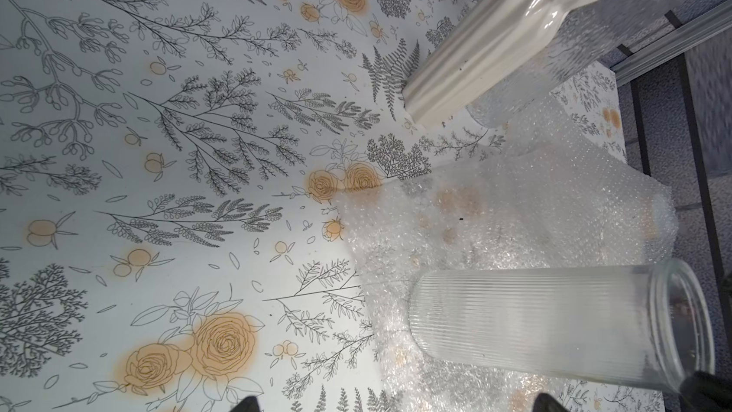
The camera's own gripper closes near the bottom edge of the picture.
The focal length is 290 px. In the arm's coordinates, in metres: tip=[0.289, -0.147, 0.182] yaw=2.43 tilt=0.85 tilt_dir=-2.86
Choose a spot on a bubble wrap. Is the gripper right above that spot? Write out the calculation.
Bubble wrap: pixel (549, 205)
Where the gripper would land: (282, 350)
Error right in the image ~ 0.369 m
Error up in the image ~ 0.173 m
Image right, in the arm's axes = (cos(yaw), sin(yaw)) = (cos(2.43), sin(2.43)) = (-0.757, 0.653)
Image up, in the arm's axes = (-sin(yaw), cos(yaw)) = (-0.653, -0.757)
Move = error right * image right + error up * image up = 0.369 * (-0.757, 0.653) + 0.173 * (-0.653, -0.757) = (-0.392, 0.110) m
New position = tip + move = (0.289, -0.147) + (-0.392, 0.110) = (-0.103, -0.037) m
Distance to move = sqrt((-0.392)**2 + 0.110**2) = 0.407 m
Lined up (within 0.02 m)? 0.407 >= 0.02, so no
